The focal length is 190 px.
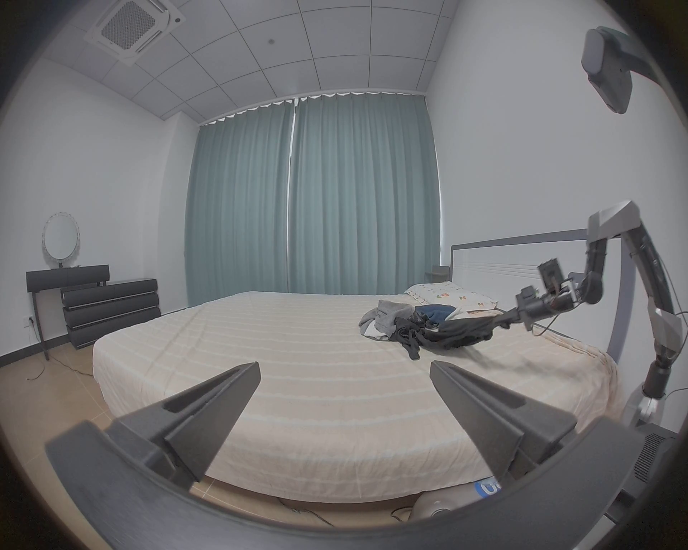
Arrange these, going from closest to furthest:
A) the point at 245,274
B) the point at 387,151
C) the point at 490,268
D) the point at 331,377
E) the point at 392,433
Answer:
the point at 392,433
the point at 331,377
the point at 490,268
the point at 387,151
the point at 245,274

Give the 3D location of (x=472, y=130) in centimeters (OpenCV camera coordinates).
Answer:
(100.5, -112.1, 102.6)

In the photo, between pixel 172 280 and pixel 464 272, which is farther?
pixel 172 280

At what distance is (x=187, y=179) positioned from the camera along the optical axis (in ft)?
6.540

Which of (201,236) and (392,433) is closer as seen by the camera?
(392,433)

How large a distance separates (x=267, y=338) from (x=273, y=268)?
1.465m

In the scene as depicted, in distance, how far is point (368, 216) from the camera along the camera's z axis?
191.8 centimetres

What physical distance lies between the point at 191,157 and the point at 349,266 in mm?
2840

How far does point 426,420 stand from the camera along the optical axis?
0.296 m

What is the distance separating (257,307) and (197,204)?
6.722 ft

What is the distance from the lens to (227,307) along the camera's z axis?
1134 millimetres

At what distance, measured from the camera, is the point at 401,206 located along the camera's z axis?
1.885m

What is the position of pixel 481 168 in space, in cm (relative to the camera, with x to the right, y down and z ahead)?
(99.8, -76.7, 103.6)

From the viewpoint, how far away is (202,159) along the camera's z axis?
2.000 m

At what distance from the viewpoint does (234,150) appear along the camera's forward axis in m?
1.959

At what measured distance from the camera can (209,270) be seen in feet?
6.941

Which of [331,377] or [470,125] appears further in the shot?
[470,125]

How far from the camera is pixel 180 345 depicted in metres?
0.536

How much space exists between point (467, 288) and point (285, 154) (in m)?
2.355

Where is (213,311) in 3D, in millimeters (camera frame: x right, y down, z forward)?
(-808, 229, 996)

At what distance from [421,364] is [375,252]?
1.529 m

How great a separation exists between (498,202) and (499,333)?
2.688ft

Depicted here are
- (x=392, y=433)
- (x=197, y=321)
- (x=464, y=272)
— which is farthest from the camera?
(x=464, y=272)
